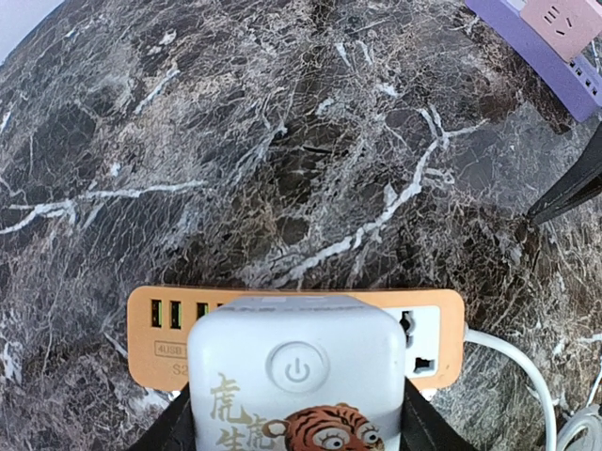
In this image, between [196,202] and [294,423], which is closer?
[294,423]

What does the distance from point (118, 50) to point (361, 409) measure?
0.268 metres

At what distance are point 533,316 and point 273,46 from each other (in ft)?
0.833

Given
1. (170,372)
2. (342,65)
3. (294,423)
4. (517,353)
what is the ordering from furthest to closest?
(342,65)
(517,353)
(170,372)
(294,423)

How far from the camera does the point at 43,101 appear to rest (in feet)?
0.618

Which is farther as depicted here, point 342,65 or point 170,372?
point 342,65

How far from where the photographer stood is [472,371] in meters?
0.159

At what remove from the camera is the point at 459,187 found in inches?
7.16

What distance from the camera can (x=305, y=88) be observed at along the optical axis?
19.2cm

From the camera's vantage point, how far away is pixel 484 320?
0.166m

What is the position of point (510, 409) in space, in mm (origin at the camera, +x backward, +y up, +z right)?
(-153, -119, 142)

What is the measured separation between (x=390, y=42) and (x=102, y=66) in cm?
21.8

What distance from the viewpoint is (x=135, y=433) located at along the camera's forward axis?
0.190ft

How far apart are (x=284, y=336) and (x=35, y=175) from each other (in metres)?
0.217

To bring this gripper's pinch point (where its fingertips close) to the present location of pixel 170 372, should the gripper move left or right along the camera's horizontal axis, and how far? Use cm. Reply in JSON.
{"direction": "left", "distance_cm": 5.8}

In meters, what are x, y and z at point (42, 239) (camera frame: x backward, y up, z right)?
(-0.168, -0.008, -0.164)

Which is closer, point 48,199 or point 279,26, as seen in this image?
point 48,199

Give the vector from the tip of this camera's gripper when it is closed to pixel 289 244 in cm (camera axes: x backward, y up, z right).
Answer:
(-8.0, 4.4, -0.4)

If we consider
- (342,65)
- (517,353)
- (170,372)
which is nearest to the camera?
(170,372)

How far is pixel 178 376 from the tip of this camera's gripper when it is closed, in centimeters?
6.6

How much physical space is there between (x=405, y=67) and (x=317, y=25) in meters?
0.071

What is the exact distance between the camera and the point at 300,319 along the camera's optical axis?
74 millimetres

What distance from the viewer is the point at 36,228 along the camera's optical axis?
169 mm

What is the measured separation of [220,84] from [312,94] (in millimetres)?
60

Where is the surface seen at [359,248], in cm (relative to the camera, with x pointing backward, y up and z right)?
(-17.3, -1.2, 3.6)

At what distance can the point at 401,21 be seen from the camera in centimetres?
21.0

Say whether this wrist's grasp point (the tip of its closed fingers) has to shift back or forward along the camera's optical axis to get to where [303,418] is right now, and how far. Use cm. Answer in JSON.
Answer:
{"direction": "back", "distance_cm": 2.3}
